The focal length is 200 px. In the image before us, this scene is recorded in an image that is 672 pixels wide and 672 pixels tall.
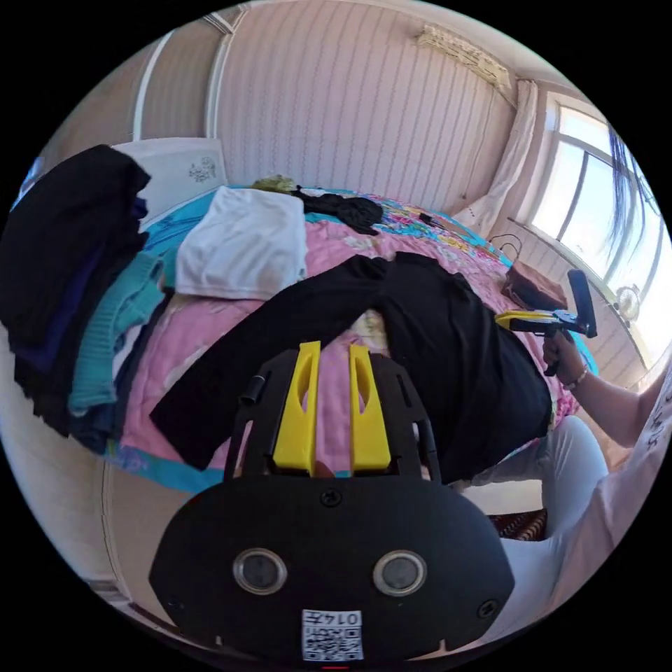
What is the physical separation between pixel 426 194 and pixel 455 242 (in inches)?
44.91

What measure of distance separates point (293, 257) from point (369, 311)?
0.611 ft

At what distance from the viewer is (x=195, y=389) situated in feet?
0.763

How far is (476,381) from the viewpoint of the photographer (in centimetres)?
32.1

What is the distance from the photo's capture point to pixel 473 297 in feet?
1.646

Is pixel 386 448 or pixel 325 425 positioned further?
pixel 325 425

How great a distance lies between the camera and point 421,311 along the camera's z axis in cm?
42.8

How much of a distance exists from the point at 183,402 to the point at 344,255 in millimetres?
541

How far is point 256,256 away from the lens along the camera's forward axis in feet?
1.096

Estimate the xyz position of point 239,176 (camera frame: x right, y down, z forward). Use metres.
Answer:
(-0.909, -1.519, 1.281)

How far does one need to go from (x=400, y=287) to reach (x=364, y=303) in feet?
0.490

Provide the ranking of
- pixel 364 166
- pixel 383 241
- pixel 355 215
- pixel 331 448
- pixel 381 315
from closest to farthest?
pixel 331 448
pixel 381 315
pixel 383 241
pixel 355 215
pixel 364 166

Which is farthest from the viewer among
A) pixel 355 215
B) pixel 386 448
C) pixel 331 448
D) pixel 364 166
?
pixel 364 166

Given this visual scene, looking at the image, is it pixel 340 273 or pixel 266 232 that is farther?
pixel 340 273

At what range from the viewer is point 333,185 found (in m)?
1.522

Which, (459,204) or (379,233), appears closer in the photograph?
(379,233)

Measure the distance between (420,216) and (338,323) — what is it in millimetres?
1378

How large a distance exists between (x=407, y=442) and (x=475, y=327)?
1.588 ft

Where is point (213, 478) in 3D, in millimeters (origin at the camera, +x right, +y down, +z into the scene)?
(-169, 184, 196)

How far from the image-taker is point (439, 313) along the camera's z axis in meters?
0.443

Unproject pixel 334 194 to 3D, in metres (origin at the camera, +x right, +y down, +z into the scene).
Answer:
(-0.021, -1.040, 1.162)

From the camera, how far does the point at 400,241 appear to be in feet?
2.386

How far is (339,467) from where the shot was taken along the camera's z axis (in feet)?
0.741
